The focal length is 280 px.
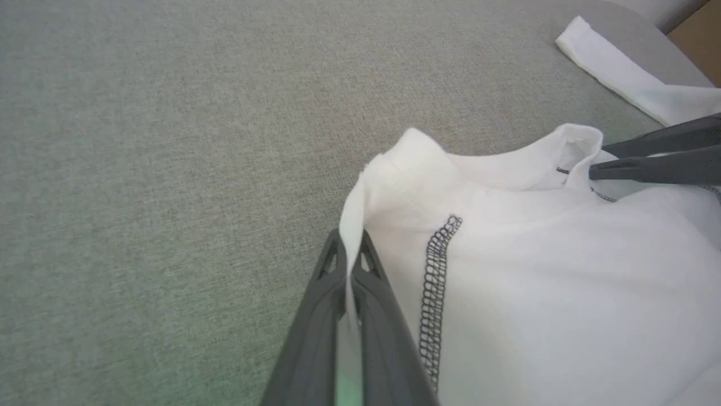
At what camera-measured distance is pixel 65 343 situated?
0.313 ft

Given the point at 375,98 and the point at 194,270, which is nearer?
the point at 194,270

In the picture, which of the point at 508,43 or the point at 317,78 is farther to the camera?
the point at 508,43

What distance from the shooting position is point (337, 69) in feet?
0.603

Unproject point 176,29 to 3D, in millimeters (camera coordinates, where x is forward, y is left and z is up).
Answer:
(177, 119, 109)

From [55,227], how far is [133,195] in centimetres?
3.2

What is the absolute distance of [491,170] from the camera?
164 mm

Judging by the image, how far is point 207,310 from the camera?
4.29 inches

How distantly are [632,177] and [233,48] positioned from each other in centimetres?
26.8

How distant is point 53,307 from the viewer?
3.90 inches

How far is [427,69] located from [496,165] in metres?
0.091

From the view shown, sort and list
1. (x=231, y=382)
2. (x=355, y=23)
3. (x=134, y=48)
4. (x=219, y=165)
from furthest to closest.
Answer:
(x=355, y=23)
(x=134, y=48)
(x=219, y=165)
(x=231, y=382)

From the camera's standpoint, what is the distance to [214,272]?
115 millimetres

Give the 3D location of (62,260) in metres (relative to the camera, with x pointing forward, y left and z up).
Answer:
(0.106, 0.119, -0.025)

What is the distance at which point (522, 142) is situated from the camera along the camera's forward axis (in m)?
0.189

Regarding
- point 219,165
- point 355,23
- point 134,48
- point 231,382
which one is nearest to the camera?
point 231,382

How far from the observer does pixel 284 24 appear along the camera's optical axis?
198 mm

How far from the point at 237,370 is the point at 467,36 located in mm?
286

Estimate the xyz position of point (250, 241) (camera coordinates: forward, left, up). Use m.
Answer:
(0.123, 0.048, -0.020)

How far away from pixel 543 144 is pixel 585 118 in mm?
88

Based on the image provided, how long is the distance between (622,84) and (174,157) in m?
0.378

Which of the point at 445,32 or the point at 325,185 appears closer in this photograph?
the point at 325,185

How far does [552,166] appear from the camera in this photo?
173mm
